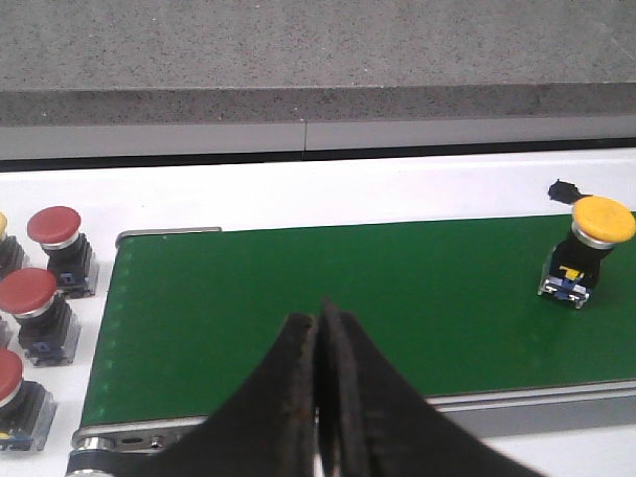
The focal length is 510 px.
Robot self-check: advance 20 cm in gripper direction; still short of the red button seen at (x=52, y=225)? (Y/N)
Y
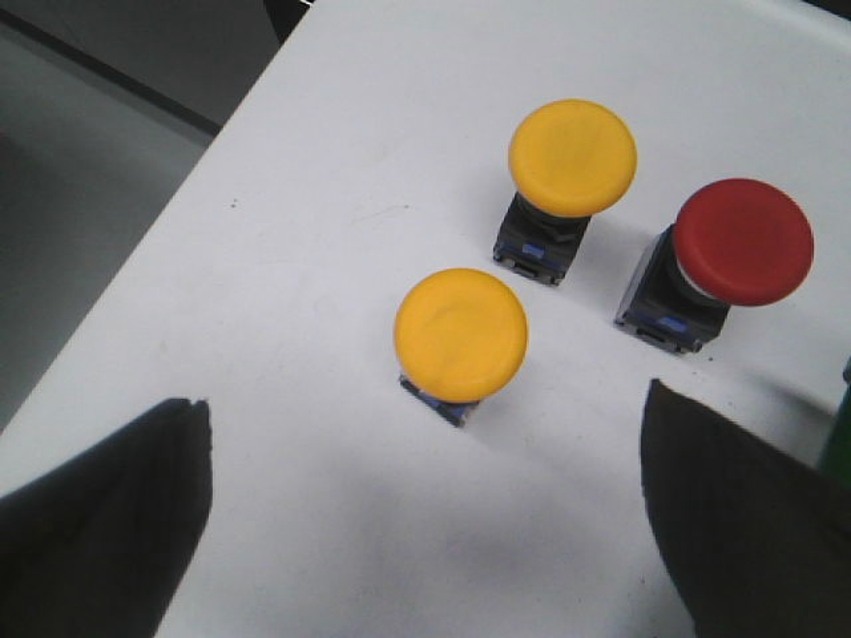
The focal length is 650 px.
Robot self-check: advance 6.3 cm in gripper direction; still short of the red button seen at (x=742, y=238)? (Y/N)
Y
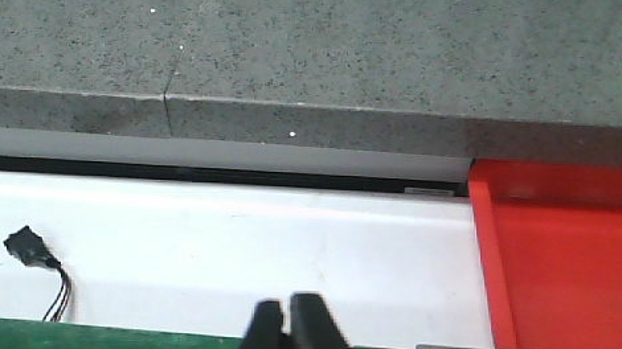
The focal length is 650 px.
Robot self-check: advance 20 cm in gripper direction; still short of the small black plug? (Y/N)
Y
